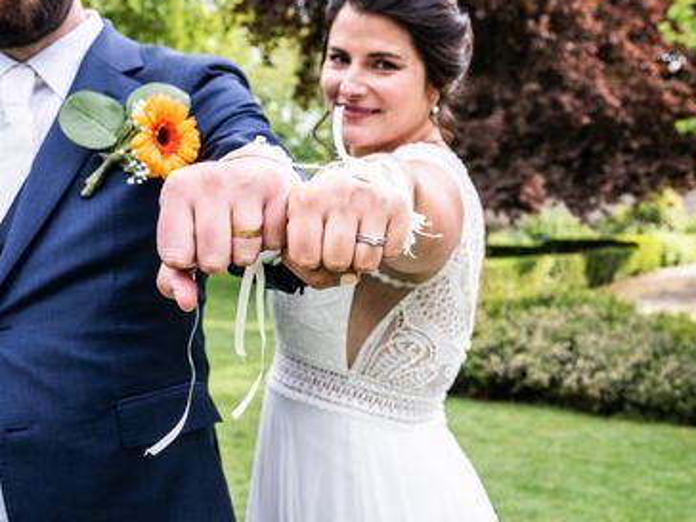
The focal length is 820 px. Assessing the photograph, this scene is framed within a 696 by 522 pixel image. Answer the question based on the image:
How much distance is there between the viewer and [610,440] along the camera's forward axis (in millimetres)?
6822

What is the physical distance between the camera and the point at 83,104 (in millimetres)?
1500

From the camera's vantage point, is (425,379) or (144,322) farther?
(425,379)

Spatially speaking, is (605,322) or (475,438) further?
(605,322)

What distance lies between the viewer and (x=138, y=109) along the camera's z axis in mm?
1411

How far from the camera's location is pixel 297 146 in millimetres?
27034

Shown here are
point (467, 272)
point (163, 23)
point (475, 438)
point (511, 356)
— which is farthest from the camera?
point (163, 23)

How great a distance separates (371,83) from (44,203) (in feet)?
3.01

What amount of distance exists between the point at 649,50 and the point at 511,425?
33.3 ft

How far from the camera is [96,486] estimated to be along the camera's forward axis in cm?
152

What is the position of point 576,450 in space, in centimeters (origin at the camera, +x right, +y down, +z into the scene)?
(183, 151, 657)

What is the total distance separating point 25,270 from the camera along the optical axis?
152 cm

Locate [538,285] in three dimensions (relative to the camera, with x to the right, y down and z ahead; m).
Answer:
(3.03, 0.39, 12.94)

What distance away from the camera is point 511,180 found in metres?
13.2

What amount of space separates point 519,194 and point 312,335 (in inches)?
461

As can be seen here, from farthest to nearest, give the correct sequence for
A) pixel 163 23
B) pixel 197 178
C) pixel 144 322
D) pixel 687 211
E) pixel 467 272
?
pixel 687 211 → pixel 163 23 → pixel 467 272 → pixel 144 322 → pixel 197 178

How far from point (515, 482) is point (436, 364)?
13.6 feet

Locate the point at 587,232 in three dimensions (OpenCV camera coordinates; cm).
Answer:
(739, -89, 2497)

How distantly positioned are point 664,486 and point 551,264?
909 centimetres

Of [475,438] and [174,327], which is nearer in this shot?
[174,327]

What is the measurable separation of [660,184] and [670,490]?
10653mm

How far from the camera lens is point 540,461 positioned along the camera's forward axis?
6.28 metres

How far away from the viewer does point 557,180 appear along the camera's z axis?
552 inches
